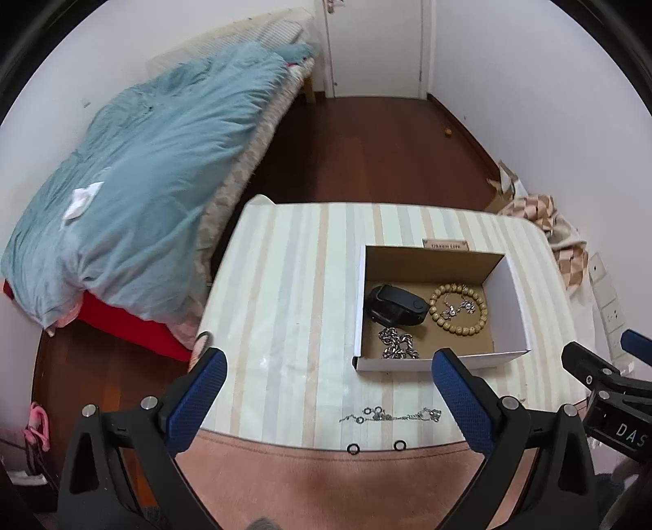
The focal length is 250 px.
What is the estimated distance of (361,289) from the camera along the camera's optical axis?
0.23m

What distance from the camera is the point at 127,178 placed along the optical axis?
0.28m

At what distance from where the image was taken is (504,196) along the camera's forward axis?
2.362 feet

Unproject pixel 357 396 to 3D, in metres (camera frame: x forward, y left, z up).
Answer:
(0.246, -0.033, -0.129)

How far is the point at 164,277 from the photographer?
0.977ft

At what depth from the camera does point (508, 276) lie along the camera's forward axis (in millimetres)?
231

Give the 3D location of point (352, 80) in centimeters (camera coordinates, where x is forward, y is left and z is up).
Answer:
(168.6, -22.2, 171.9)

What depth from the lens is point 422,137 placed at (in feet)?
4.40

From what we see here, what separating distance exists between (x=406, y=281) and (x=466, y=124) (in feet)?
5.41

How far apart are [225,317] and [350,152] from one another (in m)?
1.24

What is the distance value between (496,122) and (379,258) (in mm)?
1349

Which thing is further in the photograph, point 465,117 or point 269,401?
point 465,117

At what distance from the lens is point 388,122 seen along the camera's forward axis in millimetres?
1484

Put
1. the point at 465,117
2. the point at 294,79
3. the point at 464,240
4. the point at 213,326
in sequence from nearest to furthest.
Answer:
the point at 213,326
the point at 464,240
the point at 294,79
the point at 465,117

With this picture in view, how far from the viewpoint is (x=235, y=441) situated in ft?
0.74

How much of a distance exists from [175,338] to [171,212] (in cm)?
25.6

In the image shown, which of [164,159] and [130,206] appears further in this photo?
[164,159]
